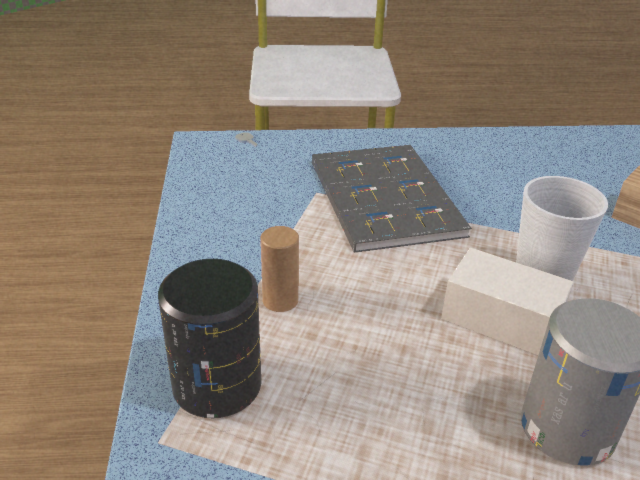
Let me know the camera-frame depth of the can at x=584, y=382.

about 46.6 cm

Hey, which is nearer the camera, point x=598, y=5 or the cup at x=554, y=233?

the cup at x=554, y=233

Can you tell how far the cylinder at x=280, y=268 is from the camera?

about 61.6 cm

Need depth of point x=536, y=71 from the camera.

about 333.4 cm

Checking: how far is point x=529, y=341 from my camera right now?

about 60.7 cm

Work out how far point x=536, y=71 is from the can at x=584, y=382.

about 313.8 cm

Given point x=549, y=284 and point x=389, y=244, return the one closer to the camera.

point x=549, y=284

